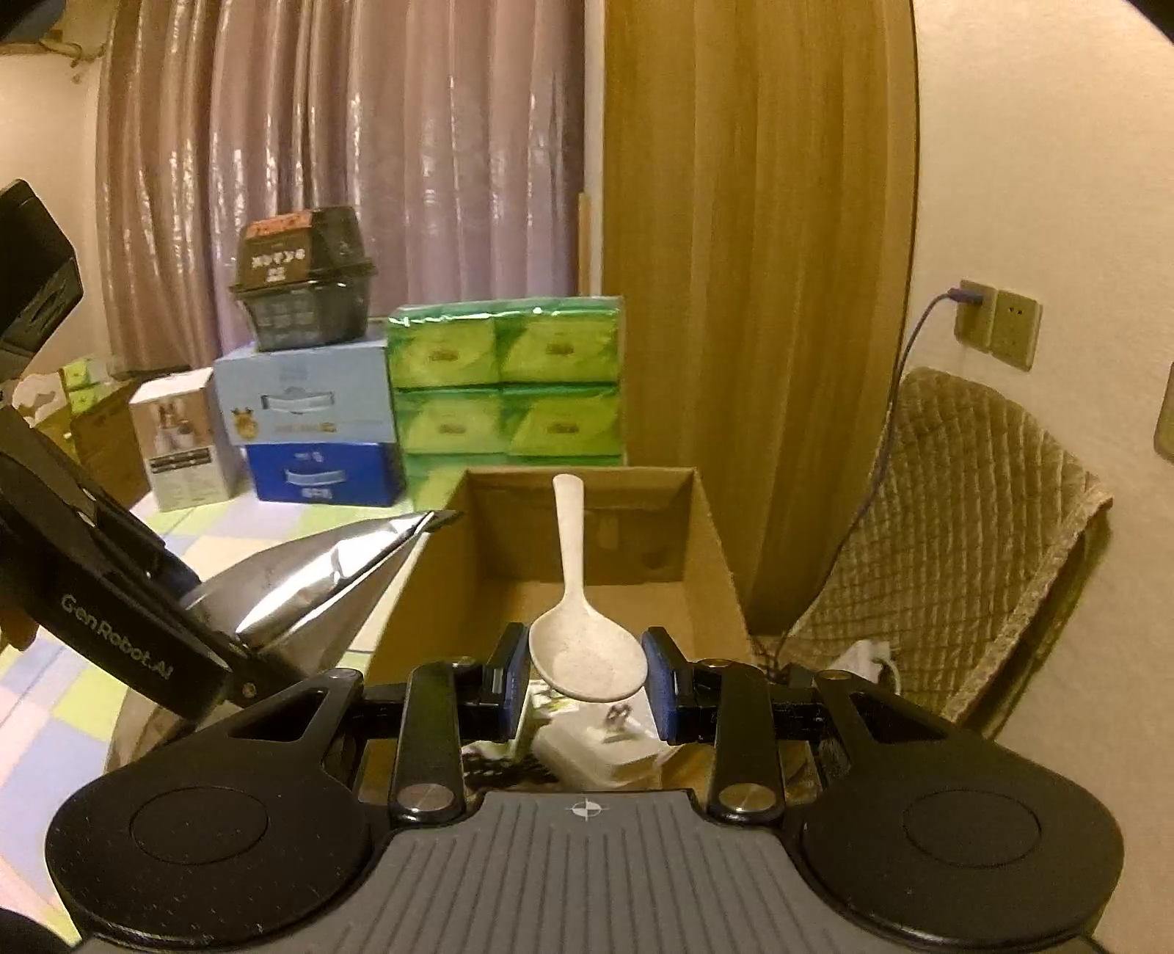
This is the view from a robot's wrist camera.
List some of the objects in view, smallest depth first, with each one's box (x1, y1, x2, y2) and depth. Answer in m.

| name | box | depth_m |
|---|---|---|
| cardboard box | [363, 467, 753, 793] | 0.528 |
| black plastic food container | [231, 206, 375, 351] | 0.538 |
| beige quilted cushion | [781, 368, 1111, 734] | 0.538 |
| green tissue pack | [387, 297, 622, 389] | 0.557 |
| green tissue pack | [503, 385, 624, 458] | 0.597 |
| green tissue pack | [394, 387, 507, 455] | 0.605 |
| cardboard box | [215, 327, 395, 446] | 0.610 |
| cardboard box | [130, 368, 239, 510] | 0.634 |
| blue box | [246, 443, 404, 506] | 0.662 |

